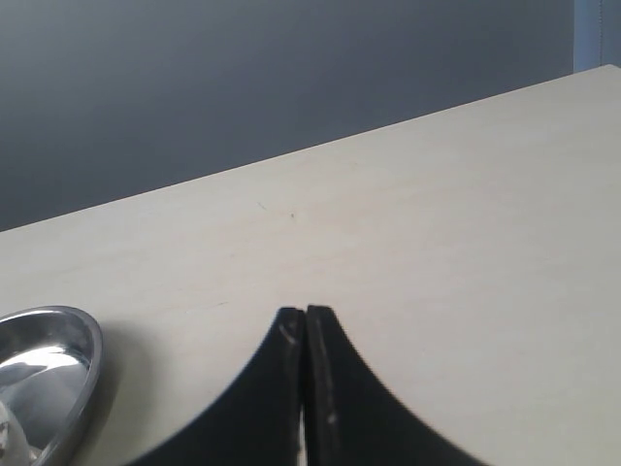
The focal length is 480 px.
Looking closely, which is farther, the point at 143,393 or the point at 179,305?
the point at 179,305

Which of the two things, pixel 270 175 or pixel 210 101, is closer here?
pixel 270 175

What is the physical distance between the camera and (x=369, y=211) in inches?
18.48

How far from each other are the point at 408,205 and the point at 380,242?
57mm

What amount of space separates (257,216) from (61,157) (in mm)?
575

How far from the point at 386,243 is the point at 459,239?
6.1 cm

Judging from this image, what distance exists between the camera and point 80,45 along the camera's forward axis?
0.78m

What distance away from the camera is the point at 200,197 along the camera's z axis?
1.966ft

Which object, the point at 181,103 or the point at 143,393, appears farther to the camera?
the point at 181,103

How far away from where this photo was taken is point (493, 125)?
0.54 m

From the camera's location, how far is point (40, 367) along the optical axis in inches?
15.82

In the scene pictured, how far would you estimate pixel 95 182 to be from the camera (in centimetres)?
94.9

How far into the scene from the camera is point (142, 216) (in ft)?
1.98

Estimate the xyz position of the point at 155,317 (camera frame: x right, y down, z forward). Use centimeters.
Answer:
(-13.6, 9.2, 42.5)

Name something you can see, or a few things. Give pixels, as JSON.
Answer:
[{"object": "steel dish", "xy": [79, 375]}]

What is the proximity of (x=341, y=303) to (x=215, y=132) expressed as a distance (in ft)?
2.00

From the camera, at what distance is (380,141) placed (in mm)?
590

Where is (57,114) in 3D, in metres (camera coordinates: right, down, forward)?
(-0.445, -0.176, 0.855)
